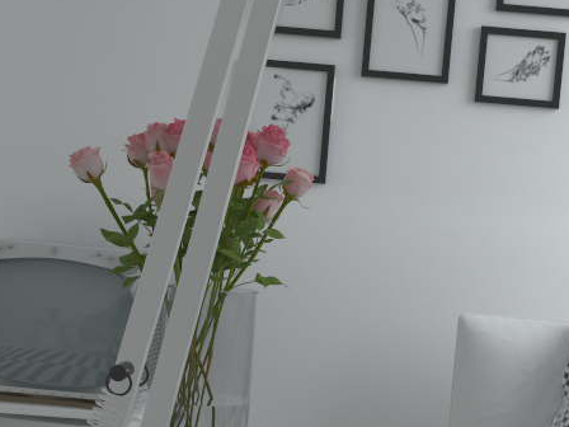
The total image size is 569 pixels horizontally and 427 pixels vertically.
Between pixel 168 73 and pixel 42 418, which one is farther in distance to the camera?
pixel 168 73

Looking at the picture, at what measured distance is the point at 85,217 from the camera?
303 centimetres

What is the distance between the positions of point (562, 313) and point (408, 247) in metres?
0.44

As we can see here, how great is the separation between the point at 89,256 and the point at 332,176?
690 millimetres

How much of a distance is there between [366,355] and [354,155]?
1.72 ft

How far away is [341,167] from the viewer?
2.96 metres

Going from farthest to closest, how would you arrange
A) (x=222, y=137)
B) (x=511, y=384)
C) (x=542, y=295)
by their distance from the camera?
1. (x=542, y=295)
2. (x=511, y=384)
3. (x=222, y=137)

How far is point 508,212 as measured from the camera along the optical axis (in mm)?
2909

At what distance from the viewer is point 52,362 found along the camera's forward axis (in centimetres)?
265

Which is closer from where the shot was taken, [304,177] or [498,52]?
[304,177]

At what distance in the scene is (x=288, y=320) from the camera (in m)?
2.97

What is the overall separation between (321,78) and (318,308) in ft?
1.96

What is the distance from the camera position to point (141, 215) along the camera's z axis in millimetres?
1899

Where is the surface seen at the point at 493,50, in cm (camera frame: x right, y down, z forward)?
(54, -42, 291)

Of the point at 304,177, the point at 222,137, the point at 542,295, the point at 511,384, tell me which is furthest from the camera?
the point at 542,295

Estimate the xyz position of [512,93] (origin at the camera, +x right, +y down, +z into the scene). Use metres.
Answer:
(0.59, -0.31, 2.90)

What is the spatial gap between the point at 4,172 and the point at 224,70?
8.99 feet

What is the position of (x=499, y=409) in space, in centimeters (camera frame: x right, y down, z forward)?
(50, 46, 259)

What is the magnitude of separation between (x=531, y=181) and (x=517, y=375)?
1.86 feet

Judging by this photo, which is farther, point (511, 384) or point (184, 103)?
point (184, 103)

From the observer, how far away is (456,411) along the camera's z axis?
8.72 ft

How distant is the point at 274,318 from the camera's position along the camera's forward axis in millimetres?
2969

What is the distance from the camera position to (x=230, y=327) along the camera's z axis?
6.17 ft
